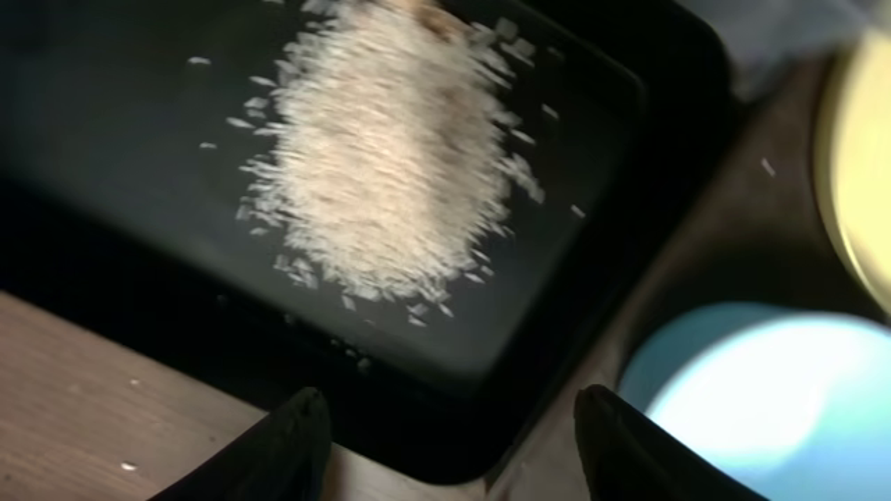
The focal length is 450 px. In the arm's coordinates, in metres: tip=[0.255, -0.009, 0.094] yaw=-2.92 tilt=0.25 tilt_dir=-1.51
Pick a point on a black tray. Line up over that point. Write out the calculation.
Black tray: at (131, 251)
Spot straight below the gripper: (437, 279)
Gap right in the image ~ -0.131 m
Gap up in the image ~ 0.011 m
Image right, in the arm's axes = (cos(yaw), sin(yaw)) = (cos(-2.92), sin(-2.92)) = (-0.976, -0.220)
Image up, in the arm's axes = (-sin(yaw), cos(yaw)) = (0.220, -0.976)
Move = gap right * image right + gap up * image up = -0.131 * (-0.976, -0.220) + 0.011 * (0.220, -0.976) = (0.130, 0.018) m
New position = tip + move = (0.255, -0.009) + (0.130, 0.018) = (0.385, 0.009) m
Distance to move = sqrt(0.130**2 + 0.018**2) = 0.131 m
Lined up to begin with (within 0.02 m)? 0.131 >= 0.02, so no
